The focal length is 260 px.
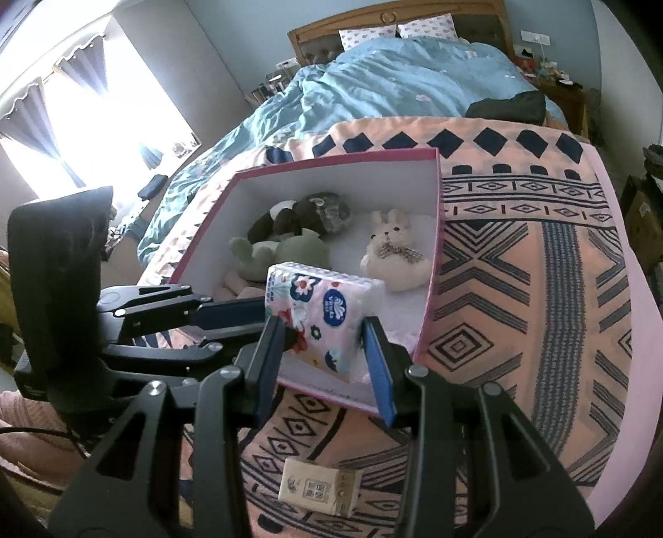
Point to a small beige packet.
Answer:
(319,493)

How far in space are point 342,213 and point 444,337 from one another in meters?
0.189

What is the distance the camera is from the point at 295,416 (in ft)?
0.782

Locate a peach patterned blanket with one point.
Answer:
(518,290)

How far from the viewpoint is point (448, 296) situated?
0.245m

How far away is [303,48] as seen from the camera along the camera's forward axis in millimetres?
1667

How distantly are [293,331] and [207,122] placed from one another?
2767 mm

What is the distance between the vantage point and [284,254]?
29.1 cm

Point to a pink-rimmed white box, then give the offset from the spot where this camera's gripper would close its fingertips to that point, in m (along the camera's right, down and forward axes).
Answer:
[332,159], offset (0.011, -0.153, 0.152)

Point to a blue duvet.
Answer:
[394,83]

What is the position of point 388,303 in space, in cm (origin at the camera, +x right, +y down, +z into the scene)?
(7.2, 4.7, 26.7)

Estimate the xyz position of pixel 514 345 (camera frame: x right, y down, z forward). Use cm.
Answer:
(18.8, 8.3, 18.5)

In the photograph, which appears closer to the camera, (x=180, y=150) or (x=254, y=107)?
(x=180, y=150)

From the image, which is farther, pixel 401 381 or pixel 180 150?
pixel 180 150

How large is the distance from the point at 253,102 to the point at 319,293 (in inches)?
114.58

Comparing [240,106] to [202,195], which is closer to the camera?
[202,195]

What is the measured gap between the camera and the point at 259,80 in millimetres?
2198

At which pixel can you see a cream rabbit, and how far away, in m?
[394,248], 0.262 m

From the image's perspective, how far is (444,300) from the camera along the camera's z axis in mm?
245

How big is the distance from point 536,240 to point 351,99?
911 millimetres

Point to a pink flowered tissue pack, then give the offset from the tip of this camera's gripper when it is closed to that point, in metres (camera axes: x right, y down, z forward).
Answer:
(323, 306), offset (0.000, -0.013, -0.002)

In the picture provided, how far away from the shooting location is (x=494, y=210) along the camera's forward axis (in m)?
0.270

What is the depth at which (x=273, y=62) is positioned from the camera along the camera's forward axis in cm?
197.4
